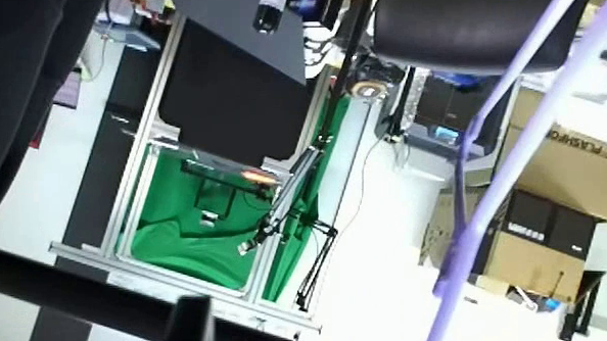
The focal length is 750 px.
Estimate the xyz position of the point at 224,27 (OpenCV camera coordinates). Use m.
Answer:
(-0.223, -0.399, 2.139)

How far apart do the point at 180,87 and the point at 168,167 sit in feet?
5.01

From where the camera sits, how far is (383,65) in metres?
1.84

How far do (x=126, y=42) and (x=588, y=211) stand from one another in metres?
2.66

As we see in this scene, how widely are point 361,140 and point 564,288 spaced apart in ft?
4.33

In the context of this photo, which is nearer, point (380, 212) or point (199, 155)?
point (199, 155)

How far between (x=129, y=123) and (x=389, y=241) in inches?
64.41

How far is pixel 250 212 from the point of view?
4.24 m

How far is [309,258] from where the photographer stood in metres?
3.86

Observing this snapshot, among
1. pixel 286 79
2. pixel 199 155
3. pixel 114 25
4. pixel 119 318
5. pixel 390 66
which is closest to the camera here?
pixel 119 318

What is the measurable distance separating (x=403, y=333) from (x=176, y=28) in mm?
2391

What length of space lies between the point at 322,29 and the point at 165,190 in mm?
2616

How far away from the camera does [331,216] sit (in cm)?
408.4

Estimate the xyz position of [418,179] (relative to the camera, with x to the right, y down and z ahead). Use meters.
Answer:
(0.660, 0.055, 4.363)

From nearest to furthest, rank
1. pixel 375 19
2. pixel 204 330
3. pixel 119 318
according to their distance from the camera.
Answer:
pixel 204 330 < pixel 119 318 < pixel 375 19

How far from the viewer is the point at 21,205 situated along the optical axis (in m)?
4.22

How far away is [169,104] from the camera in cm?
274.1

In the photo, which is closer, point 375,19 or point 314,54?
point 375,19

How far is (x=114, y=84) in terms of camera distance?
430.2cm

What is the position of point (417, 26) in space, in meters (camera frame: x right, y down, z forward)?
(0.140, -0.178, 0.957)

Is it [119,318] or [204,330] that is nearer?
[204,330]

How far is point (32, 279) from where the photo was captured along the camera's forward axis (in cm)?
37.2

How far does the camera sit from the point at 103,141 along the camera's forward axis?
13.975ft
